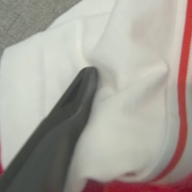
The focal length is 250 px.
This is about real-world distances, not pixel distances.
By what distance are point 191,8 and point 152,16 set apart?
1.8 centimetres

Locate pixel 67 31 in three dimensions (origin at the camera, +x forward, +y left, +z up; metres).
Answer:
(0.105, 0.012, 0.027)

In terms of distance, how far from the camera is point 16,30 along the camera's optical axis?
0.440 feet

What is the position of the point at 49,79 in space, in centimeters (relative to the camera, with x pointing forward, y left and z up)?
(10.6, 1.9, 0.7)

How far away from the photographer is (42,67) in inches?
4.22

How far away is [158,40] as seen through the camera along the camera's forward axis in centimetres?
9.3

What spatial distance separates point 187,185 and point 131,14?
0.214ft

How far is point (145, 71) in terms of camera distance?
9.1 centimetres

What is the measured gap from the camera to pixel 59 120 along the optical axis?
0.079 meters

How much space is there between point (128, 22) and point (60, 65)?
0.108 ft

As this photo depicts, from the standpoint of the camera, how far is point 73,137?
82mm

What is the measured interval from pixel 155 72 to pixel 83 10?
4.6 cm

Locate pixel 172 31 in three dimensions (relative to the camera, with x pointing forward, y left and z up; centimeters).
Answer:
(9.5, -3.1, 2.6)

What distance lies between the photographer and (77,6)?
11.2cm

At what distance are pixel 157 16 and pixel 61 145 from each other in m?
0.059

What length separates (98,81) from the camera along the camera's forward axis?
0.322ft

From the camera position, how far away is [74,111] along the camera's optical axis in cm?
8.2
